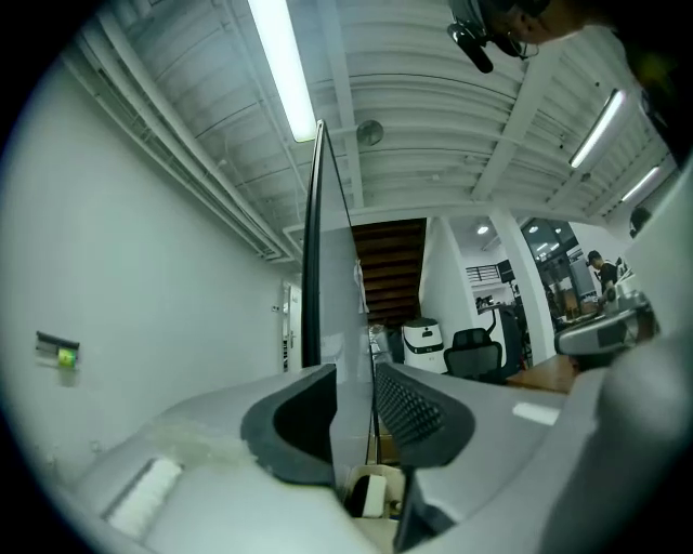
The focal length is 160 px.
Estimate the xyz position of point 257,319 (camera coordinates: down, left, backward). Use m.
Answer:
(0.628, 1.377, -2.235)

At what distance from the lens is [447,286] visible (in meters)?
2.047

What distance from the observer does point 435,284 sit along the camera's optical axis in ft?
7.944

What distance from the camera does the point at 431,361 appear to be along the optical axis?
1.990 m

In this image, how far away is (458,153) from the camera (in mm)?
1342

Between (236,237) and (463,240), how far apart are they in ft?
26.345

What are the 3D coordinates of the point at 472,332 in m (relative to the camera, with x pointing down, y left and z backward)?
(0.488, -1.099, -1.215)

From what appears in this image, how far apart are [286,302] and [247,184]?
2208 mm

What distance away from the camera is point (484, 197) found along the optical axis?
170.1 cm

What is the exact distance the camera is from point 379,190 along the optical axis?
1.891m

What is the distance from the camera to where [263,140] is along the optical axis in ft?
3.855

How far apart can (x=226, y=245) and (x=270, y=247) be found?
0.605m

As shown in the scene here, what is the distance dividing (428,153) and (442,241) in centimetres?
116.2

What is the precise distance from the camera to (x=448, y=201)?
1.777 metres

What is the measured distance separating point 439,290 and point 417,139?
2025 millimetres

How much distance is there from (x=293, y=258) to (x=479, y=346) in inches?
106.17

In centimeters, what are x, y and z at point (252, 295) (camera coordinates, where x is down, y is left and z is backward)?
(26.8, 143.2, -223.2)

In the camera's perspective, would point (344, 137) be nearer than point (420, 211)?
Yes

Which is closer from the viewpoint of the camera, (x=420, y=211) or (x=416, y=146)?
(x=416, y=146)

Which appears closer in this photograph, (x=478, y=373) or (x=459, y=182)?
(x=478, y=373)

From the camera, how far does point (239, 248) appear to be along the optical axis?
81.66 inches

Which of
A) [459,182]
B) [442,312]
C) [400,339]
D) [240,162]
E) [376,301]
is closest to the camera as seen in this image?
[240,162]

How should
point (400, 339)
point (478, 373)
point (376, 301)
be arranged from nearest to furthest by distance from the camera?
point (478, 373), point (400, 339), point (376, 301)
